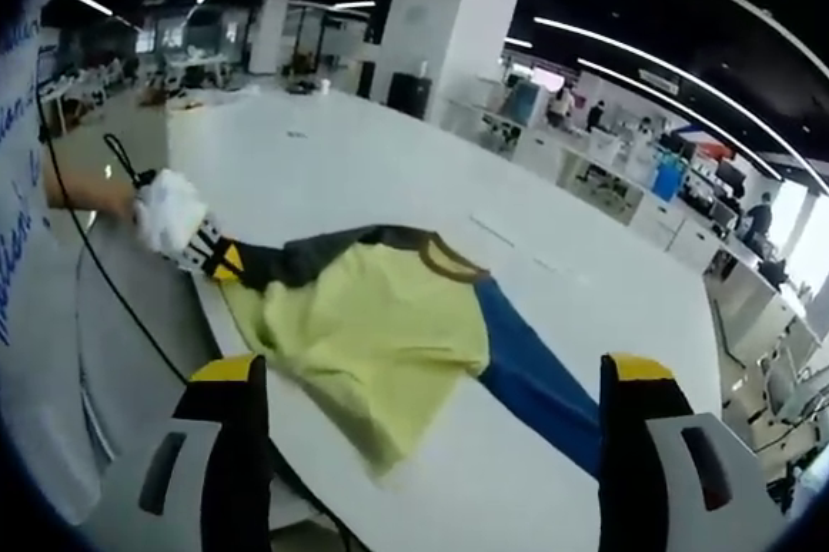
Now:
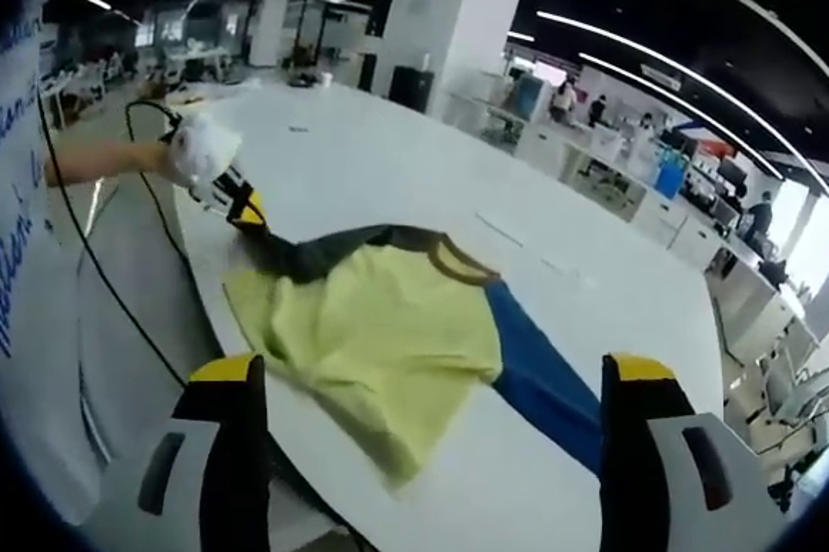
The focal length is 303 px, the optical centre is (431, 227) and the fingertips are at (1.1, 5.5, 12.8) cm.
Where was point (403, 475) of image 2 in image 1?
[385, 463]
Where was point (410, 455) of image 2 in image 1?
[393, 444]
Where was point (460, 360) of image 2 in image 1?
[447, 352]
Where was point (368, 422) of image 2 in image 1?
[352, 409]
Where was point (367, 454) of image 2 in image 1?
[351, 442]
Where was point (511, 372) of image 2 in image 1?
[499, 367]
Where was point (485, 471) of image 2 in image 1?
[471, 463]
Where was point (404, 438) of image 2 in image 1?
[388, 427]
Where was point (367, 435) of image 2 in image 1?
[351, 422]
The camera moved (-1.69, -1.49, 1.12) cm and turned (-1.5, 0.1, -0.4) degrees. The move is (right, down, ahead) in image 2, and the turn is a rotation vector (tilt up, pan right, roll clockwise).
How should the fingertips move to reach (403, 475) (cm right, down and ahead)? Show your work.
Same point in image 1: (385, 463)
Lens distortion: too large to triangulate
Depth by eye: about 21.0 cm
Right of the camera: about -2.7 cm
Down from the camera: about 23.1 cm
Offset = (right, down, depth) - fingertips = (-2.7, 23.1, 21.0) - (1.1, 5.5, 12.8) = (-3.8, 17.6, 8.2) cm
Would closing now pinch that exact spot? no
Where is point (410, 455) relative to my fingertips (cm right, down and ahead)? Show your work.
Same point in image 1: (393, 444)
Lens distortion: too large to triangulate
Depth by eye: about 20.7 cm
Right of the camera: about -1.9 cm
Down from the camera: about 19.8 cm
Offset = (right, down, depth) - fingertips = (-1.9, 19.8, 20.7) - (1.1, 5.5, 12.8) = (-3.0, 14.3, 7.9) cm
Would closing now pinch that exact spot? no
